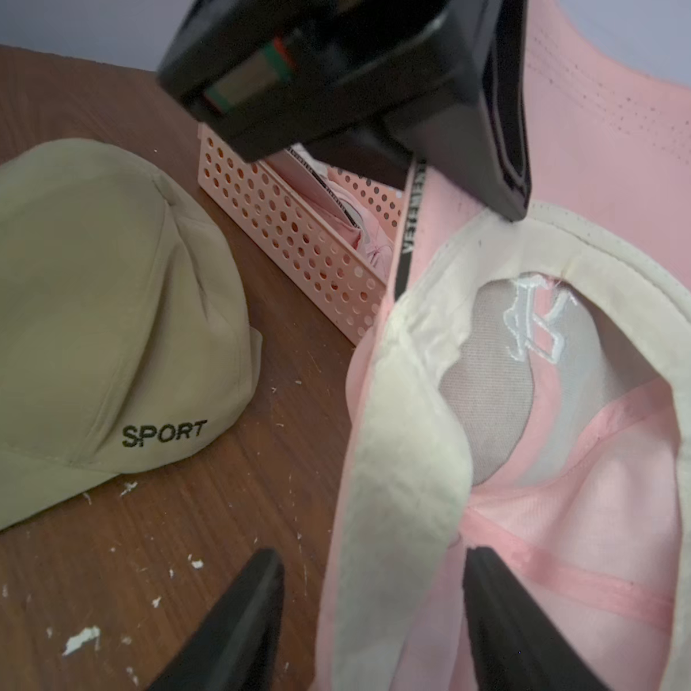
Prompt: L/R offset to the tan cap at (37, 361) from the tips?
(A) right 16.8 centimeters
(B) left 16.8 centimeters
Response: (B) left 16.8 centimeters

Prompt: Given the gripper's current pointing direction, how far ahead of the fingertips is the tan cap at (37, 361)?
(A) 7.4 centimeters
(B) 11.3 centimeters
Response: (B) 11.3 centimeters

